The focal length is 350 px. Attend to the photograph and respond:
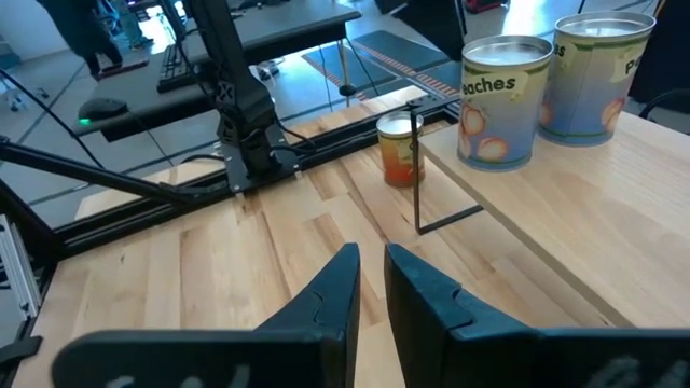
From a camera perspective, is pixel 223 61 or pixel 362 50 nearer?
pixel 223 61

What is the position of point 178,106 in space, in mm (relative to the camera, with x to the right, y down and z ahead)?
(-420, -227, 885)

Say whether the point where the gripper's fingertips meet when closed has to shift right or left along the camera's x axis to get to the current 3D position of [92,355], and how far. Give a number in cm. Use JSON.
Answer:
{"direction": "left", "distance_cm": 3.6}

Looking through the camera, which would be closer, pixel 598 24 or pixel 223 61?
pixel 598 24

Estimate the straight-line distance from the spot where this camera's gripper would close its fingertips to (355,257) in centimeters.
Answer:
1.7

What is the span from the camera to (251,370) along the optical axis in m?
0.036

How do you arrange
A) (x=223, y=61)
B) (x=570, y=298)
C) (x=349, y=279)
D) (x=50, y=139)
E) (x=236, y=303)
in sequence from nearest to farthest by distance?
1. (x=349, y=279)
2. (x=570, y=298)
3. (x=236, y=303)
4. (x=223, y=61)
5. (x=50, y=139)

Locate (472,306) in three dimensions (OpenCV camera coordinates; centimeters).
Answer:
(2.4, 2.1, 6.6)

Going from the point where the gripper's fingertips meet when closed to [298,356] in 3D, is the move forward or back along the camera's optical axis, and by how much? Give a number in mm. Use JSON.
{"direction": "back", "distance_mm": 74}

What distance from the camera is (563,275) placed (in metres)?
0.235

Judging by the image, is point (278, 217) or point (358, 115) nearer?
point (278, 217)

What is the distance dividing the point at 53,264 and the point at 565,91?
2.397 ft

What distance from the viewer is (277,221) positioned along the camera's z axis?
546 mm

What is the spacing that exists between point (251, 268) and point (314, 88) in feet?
9.549

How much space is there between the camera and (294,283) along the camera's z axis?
44.6 centimetres

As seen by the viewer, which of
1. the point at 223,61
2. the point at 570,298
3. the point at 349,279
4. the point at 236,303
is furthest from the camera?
the point at 223,61

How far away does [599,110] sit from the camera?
0.299 meters

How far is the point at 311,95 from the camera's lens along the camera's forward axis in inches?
121.52

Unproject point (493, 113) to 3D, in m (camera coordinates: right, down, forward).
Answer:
(0.123, -0.068, 0.288)

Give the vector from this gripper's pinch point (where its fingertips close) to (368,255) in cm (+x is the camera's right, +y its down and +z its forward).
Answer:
(2.1, 6.0, 35.1)

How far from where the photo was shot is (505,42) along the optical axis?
0.296 metres

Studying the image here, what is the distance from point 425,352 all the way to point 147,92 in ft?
3.569

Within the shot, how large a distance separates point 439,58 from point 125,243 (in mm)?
3121

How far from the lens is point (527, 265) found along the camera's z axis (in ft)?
1.336

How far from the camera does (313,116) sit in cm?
274.8

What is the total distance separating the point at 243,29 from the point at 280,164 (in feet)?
1.842

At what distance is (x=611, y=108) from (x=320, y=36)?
786 millimetres
